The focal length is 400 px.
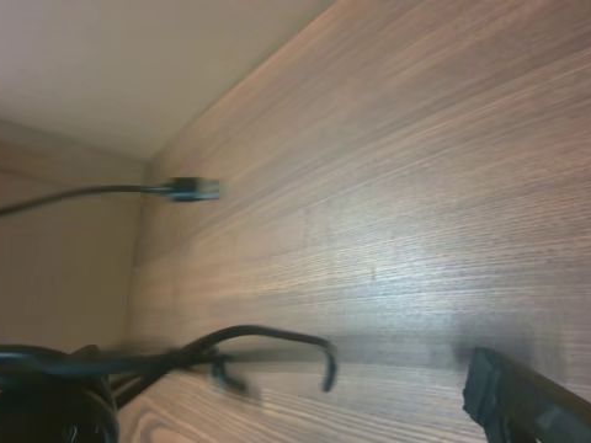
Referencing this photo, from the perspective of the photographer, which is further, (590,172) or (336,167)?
(336,167)

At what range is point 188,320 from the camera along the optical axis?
2.272 ft

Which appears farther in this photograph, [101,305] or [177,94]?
[101,305]

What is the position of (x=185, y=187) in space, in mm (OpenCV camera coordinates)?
(-226, -69, 817)

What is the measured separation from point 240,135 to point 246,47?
0.14 meters

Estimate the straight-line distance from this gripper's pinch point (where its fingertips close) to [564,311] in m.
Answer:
0.26

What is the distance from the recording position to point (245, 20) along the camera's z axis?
595 millimetres

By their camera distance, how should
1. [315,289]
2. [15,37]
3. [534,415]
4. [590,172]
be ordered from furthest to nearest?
[15,37], [315,289], [590,172], [534,415]

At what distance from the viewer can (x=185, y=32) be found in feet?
2.03

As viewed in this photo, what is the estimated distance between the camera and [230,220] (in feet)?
2.13

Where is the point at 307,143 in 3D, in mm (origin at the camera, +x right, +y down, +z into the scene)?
(16, -104, 531)

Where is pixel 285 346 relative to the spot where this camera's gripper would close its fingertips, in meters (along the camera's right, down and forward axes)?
(-0.012, 0.118, 0.392)

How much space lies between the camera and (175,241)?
800mm

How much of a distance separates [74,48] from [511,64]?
0.65 metres

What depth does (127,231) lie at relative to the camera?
0.97 meters

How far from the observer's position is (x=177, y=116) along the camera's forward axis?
2.741 feet

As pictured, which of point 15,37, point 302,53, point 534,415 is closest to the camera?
point 534,415

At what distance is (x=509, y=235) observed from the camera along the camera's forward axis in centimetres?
31.0

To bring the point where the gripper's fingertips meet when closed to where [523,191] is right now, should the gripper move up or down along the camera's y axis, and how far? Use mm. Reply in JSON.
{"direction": "up", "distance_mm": 58}

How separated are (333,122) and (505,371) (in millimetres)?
445

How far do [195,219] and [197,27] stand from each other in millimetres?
330

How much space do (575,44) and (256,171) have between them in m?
0.42

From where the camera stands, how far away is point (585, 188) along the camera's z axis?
0.906 ft

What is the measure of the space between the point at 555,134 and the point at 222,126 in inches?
22.28

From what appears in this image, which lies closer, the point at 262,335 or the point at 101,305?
the point at 262,335

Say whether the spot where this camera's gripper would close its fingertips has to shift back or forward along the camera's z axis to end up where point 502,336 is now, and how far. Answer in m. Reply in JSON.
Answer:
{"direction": "forward", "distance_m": 0.204}

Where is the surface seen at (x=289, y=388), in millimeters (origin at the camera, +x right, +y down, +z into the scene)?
(-6, 195, 465)
